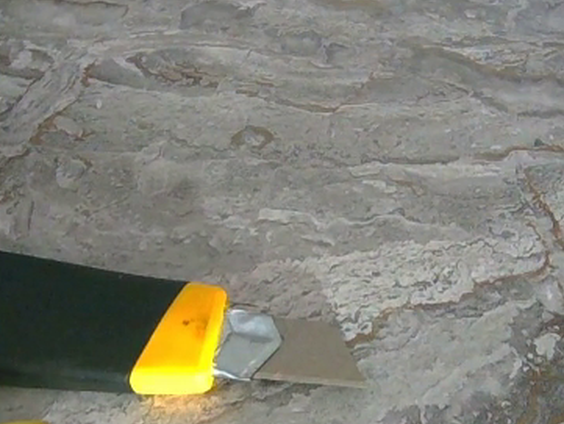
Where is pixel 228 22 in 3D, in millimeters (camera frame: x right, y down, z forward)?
(-22, -81, 266)

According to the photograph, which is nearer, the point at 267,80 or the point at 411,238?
the point at 411,238

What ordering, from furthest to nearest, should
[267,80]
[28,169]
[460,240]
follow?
[267,80] > [28,169] > [460,240]

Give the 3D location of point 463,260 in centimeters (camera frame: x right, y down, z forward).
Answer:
(5.6, 1.5, 18.3)

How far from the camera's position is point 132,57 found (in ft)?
0.834

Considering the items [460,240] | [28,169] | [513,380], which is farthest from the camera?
[28,169]

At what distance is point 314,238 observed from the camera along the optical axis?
0.630 feet

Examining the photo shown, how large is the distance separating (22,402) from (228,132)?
108 mm

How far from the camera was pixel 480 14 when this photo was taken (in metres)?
0.260

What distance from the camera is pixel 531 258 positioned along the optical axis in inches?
7.13

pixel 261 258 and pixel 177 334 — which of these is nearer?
pixel 177 334

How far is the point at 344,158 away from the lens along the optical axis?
0.212m

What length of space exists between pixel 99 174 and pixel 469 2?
17.4cm

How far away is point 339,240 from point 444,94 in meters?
0.080

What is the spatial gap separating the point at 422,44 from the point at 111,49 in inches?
5.01

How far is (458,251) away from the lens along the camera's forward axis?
0.607 feet

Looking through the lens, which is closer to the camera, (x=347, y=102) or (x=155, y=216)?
(x=155, y=216)

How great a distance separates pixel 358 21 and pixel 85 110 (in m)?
0.117

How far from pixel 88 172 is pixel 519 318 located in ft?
0.487

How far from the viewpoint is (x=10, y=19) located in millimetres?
275

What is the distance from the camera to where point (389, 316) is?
0.173 meters

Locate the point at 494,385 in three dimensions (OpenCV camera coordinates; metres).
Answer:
(0.057, 0.047, 0.158)

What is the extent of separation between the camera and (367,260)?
0.186 m
